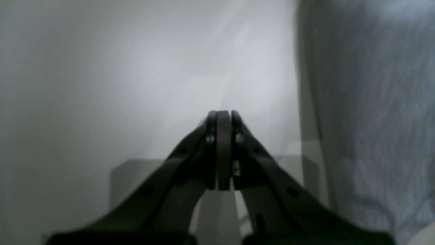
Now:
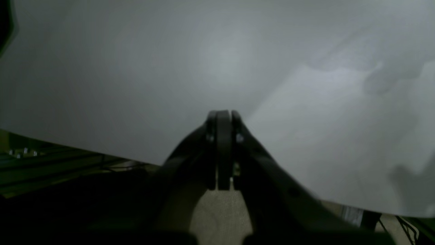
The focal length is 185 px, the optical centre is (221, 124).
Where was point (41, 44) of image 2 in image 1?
out of view
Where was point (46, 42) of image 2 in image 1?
out of view
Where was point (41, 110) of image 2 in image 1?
out of view
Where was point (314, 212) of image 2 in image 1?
on the gripper
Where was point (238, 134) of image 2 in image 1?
on the gripper
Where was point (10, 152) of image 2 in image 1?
out of view
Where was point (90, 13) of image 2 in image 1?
out of view
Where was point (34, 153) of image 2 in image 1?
out of view
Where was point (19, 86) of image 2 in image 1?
out of view
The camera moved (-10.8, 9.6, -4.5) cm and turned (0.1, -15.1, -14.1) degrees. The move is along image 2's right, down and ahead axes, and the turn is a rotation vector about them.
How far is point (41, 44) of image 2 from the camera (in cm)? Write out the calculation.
Match in image 1: out of view, so can't triangulate
Depth by eye ≈ 26.7 cm
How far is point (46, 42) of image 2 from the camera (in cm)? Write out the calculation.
Match in image 1: out of view, so can't triangulate
Depth by eye ≈ 26.4 cm
